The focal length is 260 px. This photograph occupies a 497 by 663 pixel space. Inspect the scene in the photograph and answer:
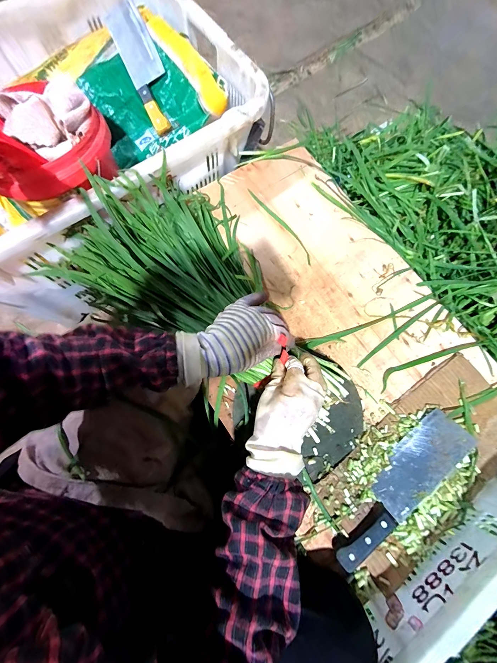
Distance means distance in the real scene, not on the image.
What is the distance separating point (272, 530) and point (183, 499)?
0.686 ft

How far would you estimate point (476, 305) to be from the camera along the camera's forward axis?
1.694 feet

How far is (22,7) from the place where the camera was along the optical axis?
486 millimetres

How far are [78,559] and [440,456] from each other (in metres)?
0.482

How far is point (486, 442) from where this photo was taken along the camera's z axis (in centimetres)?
43.5

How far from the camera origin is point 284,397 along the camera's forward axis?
31.8 cm

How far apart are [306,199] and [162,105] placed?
1.118 feet

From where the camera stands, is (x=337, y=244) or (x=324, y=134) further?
(x=324, y=134)

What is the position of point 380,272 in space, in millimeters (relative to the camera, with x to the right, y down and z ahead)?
(252, -112, 505)

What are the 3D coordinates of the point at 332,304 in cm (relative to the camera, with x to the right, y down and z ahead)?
(15.6, -5.0, 49.0)

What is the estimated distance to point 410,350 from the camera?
47.1 centimetres

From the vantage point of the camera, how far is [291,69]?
3.061 feet

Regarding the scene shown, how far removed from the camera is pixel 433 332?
47.9 centimetres

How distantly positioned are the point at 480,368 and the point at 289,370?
37.6 centimetres

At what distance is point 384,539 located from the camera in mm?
379

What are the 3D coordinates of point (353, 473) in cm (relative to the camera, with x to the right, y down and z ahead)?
(16.2, 21.9, 40.9)

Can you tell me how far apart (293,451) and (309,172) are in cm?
53.1

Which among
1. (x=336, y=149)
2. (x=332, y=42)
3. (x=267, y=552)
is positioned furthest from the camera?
(x=332, y=42)

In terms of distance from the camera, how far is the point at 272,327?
341mm

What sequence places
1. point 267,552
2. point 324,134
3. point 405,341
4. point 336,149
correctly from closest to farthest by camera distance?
point 267,552
point 405,341
point 336,149
point 324,134

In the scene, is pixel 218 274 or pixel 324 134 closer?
pixel 218 274

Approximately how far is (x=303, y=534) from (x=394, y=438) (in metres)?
0.203

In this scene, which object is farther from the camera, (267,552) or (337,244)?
(337,244)
